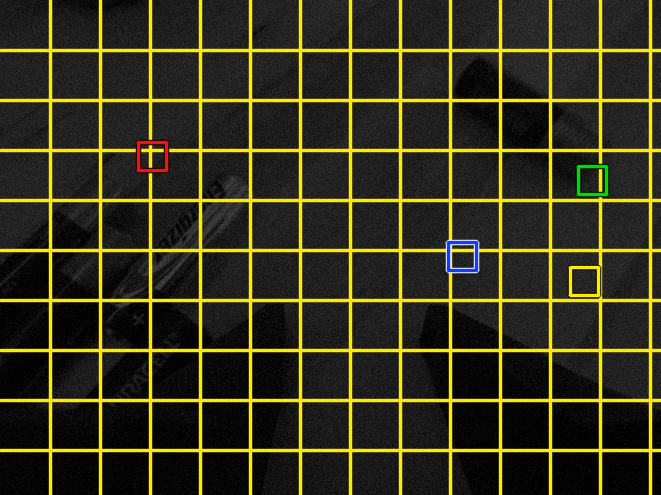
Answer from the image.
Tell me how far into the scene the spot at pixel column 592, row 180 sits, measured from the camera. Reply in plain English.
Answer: Approximately 13.3 centimeters.
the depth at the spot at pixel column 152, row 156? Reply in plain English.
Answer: About 13.4 centimeters from the camera.
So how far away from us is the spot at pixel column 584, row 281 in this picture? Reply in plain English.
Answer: The spot at pixel column 584, row 281 sits about 11.8 centimeters away.
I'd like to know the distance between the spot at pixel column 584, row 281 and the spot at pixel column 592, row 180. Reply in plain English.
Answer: Approximately 3.4 centimeters.
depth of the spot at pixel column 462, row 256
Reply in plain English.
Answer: Maybe 12.1 centimeters.
